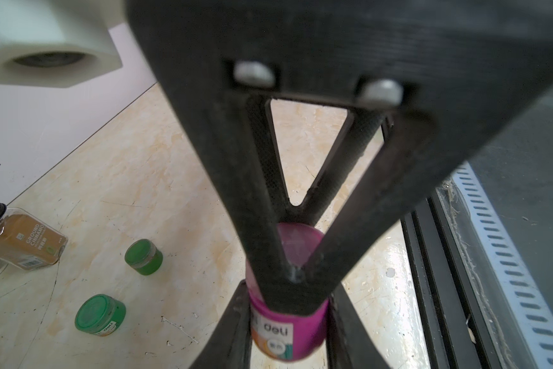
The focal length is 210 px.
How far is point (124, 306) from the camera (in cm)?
26.3
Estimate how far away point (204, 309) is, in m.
0.259
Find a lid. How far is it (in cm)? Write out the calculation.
Position in the image: (90, 319)
Edges: (79, 309), (109, 317)
Apparent size = √((109 − 79)² + (317 − 309)²) = 31 px
True size ≈ 3.4 cm
Distance = focal length × true size ÷ apparent size = 210 × 3.4 ÷ 31 = 23.0 cm
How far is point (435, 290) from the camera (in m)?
0.255
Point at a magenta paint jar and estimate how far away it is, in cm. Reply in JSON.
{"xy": [288, 336], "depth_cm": 7.6}
